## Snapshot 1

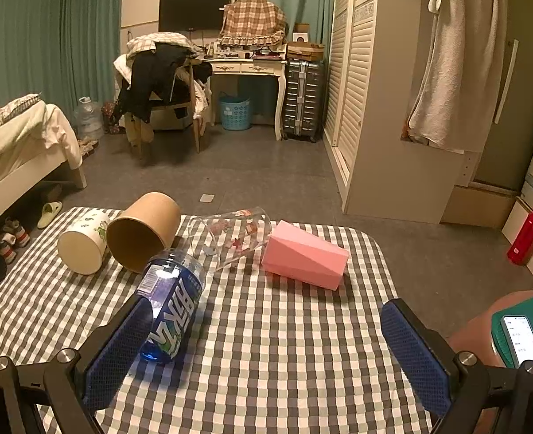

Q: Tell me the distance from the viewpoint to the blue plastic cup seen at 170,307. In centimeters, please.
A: Roughly 23 cm
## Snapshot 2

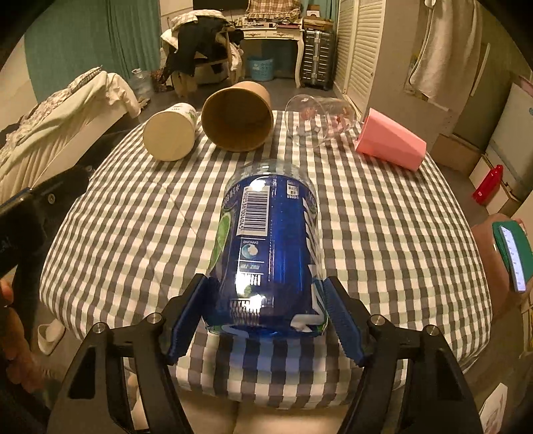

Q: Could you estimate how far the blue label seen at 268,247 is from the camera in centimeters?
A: Roughly 10 cm
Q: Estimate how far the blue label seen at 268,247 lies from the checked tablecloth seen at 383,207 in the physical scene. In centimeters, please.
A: Roughly 17 cm
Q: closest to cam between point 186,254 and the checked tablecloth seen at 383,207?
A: Point 186,254
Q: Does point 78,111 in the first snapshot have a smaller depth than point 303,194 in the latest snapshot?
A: No
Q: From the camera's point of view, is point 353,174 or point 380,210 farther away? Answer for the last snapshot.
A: Point 353,174
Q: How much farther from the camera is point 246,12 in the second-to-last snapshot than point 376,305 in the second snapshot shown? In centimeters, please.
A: 188 cm
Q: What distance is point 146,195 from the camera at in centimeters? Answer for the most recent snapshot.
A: Roughly 21 cm
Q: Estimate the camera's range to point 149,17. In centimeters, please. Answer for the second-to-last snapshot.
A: Roughly 215 cm
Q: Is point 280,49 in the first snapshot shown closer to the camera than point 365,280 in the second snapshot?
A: No
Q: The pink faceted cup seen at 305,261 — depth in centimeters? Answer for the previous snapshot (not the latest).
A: Roughly 31 cm
